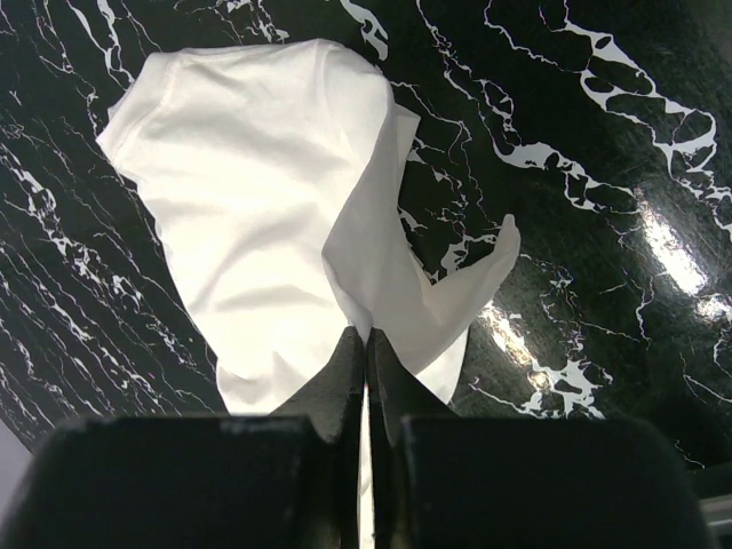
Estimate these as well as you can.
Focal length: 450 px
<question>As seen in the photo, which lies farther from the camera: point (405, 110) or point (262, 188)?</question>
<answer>point (262, 188)</answer>
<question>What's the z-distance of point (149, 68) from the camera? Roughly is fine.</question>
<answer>around 318 millimetres</answer>
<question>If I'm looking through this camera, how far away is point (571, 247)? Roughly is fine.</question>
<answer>around 269 millimetres</answer>
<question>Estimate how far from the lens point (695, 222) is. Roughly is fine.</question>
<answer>around 237 millimetres</answer>
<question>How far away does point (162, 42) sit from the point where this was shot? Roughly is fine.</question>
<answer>around 329 millimetres</answer>
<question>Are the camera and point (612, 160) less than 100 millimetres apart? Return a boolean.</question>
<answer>false</answer>
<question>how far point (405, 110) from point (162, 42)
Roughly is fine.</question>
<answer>around 197 millimetres</answer>
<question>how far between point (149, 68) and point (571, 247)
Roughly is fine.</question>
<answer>around 314 millimetres</answer>
